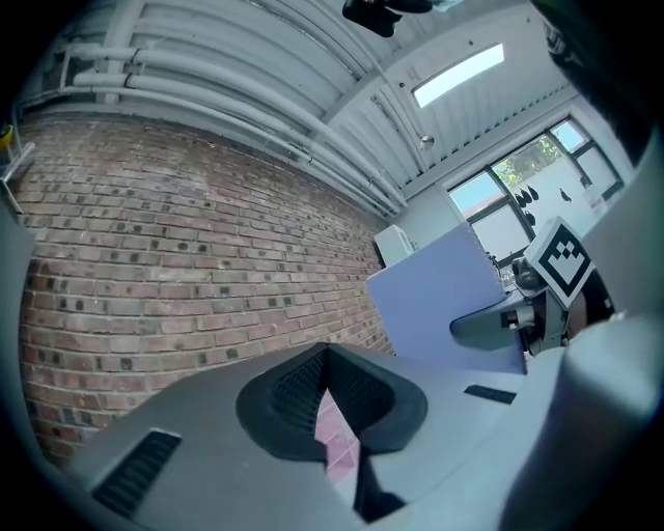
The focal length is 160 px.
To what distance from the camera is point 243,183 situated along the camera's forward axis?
81.8 cm

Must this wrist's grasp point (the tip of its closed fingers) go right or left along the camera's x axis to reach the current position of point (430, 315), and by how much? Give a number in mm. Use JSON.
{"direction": "right", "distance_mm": 133}

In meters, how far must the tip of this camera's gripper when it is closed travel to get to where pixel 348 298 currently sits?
0.963

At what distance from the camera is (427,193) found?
238.7 centimetres

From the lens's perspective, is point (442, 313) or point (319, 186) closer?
point (442, 313)

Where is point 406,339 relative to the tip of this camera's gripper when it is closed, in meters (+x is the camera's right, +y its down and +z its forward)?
(0.108, 0.063, 0.105)

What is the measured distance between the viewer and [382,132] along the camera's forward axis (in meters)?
1.519

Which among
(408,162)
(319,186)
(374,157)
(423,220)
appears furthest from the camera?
(423,220)

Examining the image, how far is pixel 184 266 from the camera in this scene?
0.459 metres

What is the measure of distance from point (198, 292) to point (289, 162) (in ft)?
4.496

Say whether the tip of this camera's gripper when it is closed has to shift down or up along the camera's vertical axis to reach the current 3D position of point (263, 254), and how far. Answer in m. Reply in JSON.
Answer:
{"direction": "up", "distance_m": 0.102}

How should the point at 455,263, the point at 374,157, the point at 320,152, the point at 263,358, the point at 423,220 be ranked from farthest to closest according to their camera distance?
the point at 423,220, the point at 374,157, the point at 320,152, the point at 455,263, the point at 263,358

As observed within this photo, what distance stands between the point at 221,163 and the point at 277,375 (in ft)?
3.810

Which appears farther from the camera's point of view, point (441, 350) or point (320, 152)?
point (320, 152)

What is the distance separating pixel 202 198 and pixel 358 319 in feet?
3.776

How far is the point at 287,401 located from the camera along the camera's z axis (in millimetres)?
62

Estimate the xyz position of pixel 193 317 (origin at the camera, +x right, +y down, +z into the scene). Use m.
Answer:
(-0.470, 0.184, 0.421)

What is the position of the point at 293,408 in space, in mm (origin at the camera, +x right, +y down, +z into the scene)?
(-20, 76, 64)

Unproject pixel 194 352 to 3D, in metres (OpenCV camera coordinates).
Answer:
(-0.446, 0.288, 0.377)

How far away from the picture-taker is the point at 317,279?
0.926 metres

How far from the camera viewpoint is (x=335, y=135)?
3.664ft

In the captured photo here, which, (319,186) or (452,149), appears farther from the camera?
(452,149)

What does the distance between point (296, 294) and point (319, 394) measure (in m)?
0.711

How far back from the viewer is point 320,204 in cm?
133.0

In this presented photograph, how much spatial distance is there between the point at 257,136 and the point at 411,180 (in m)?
2.619

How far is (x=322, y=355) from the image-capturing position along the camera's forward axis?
94mm

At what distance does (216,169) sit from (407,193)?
2.890m
